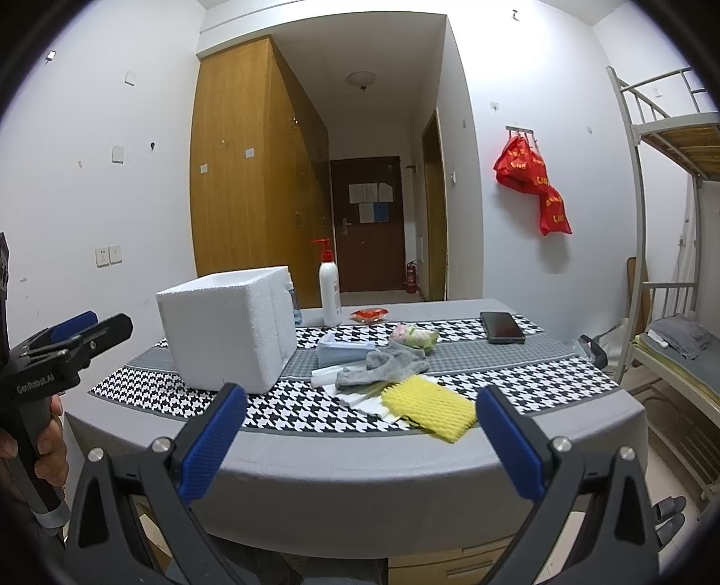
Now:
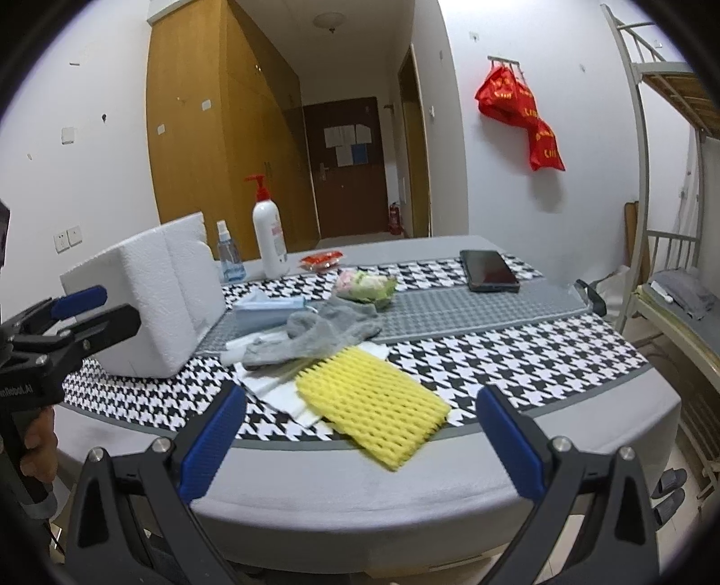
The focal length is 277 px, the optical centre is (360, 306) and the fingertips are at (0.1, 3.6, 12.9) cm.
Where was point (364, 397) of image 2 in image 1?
[428, 403]
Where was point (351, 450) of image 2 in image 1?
[424, 434]
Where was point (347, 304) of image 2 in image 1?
[406, 348]
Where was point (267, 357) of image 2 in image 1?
[358, 380]
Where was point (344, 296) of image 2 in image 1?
[401, 343]
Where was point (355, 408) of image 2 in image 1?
[424, 408]
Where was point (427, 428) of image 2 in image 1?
[470, 418]
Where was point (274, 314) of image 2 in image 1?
[351, 352]
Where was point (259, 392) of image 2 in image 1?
[352, 403]
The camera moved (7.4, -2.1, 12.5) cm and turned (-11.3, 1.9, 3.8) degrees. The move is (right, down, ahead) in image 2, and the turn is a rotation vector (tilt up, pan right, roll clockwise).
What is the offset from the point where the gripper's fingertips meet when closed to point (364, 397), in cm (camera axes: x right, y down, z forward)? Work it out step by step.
In image 1: (428, 403)
Lens distortion: too large to triangulate
Depth by eye ≈ 20.3 cm
Right of the camera ≈ 0.3 cm
Down from the camera ≈ 7.0 cm
From the fingertips = (right, down, depth) − fingertips = (0.3, 7.0, 20.3) − (0.1, 3.6, 12.9) = (0.2, 3.4, 7.4) cm
Between the fingers? no
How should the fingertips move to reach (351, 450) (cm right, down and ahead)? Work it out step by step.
In image 1: (424, 434)
Lens distortion: noticeable, but triangulation still works here
Without the rotation = (424, 434) rotated by (11.3, -1.9, -3.8) degrees = (417, 368)
Disparity in y = 368 − 450 = -82 px
Pixels from centre = 368 − 306 = 62 px
Depth = (focal length × move down − pixels from centre × move ahead) ÷ disparity = (277 × (-2.1) − 62 × 12.5) ÷ (-82) = (-581.7 − 775) ÷ (-82) = -1356.7 ÷ (-82) = 16.5 cm
Right of the camera ≈ -0.6 cm
Down from the camera ≈ 9.5 cm
From the fingertips = (right, down, depth) − fingertips = (-0.6, 9.5, 16.5) − (0.1, 3.6, 12.9) = (-0.7, 5.9, 3.6) cm
Between the fingers? no
